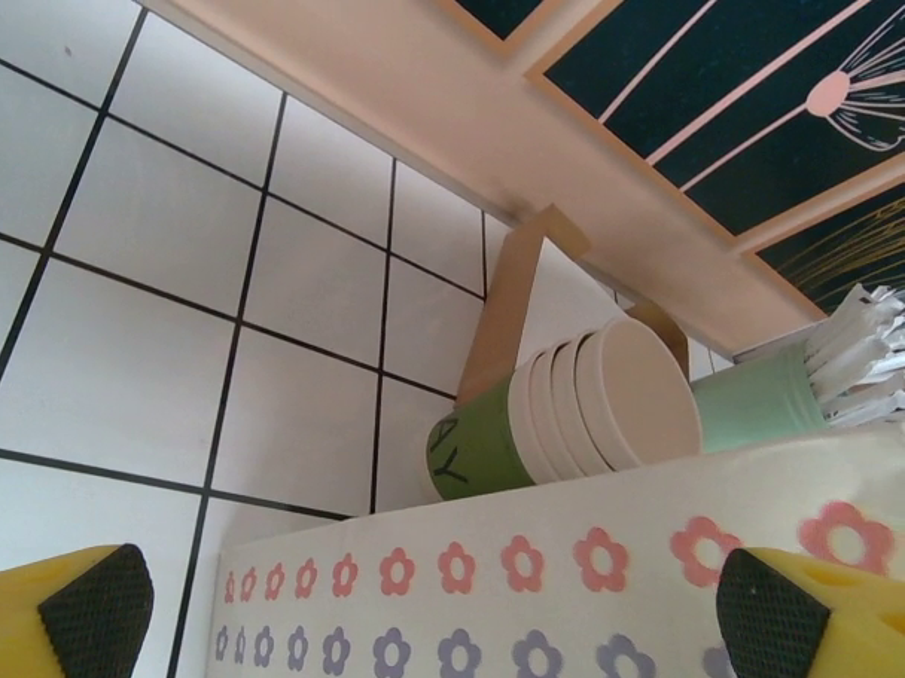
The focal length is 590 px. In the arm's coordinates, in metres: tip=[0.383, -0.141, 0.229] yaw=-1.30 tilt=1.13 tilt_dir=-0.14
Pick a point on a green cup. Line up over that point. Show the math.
Green cup: at (474, 457)
Going straight down, the gripper lands at: (89, 642)
Offset right in the picture ≈ 0.163 m
Offset up in the picture ≈ 0.101 m
Picture right, in the arm's axes = (cos(yaw), sin(yaw)) = (cos(-1.30), sin(-1.30)) = (0.267, -0.964)
Picture up, in the arm's axes = (-sin(yaw), cos(yaw)) = (0.964, 0.267)
Move = offset right × picture right + offset up × picture up = 0.163 × (0.267, -0.964) + 0.101 × (0.964, 0.267) = (0.141, -0.130) m
New position = tip + move = (0.383, -0.141) + (0.141, -0.130) = (0.524, -0.271) m
Distance to move = √(0.141² + (-0.130)²) = 0.192 m
Already lined up (within 0.02 m)? 0.192 ≥ 0.02, so no
